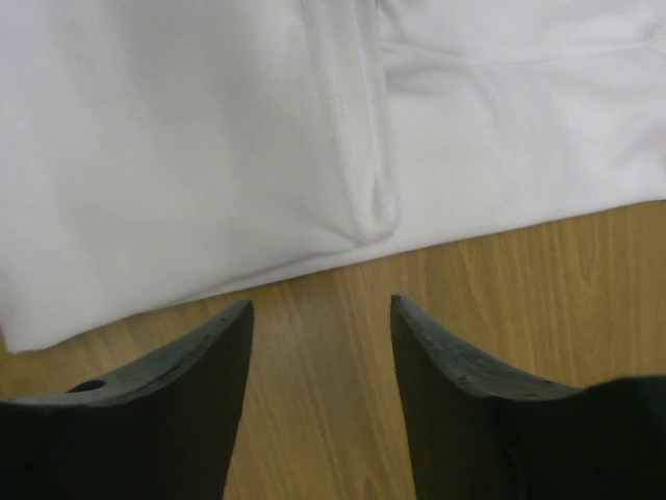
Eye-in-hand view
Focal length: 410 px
(1) How far is the white cloth at (200, 148) from where the fingertips are (cm)?
Solution: 9.0 cm.
